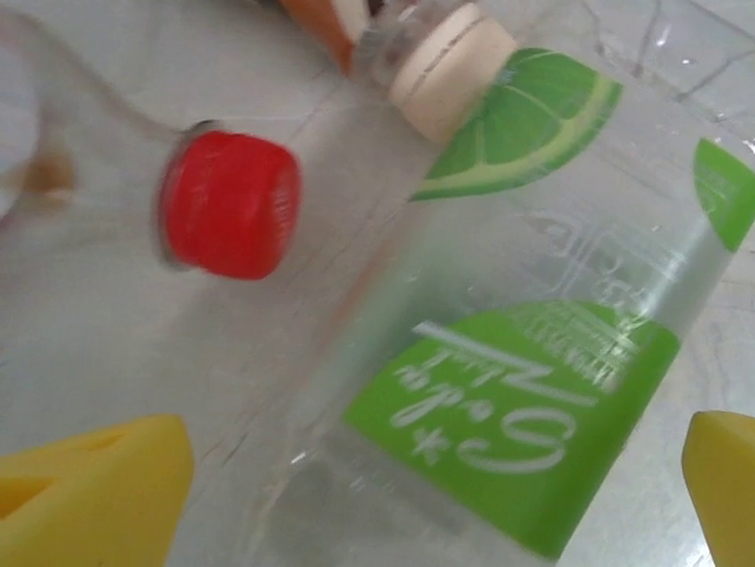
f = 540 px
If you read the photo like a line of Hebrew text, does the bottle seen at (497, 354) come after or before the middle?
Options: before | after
before
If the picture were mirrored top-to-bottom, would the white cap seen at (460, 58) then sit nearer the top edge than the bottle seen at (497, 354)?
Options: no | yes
no
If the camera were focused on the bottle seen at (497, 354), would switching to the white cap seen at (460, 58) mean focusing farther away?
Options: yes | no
yes
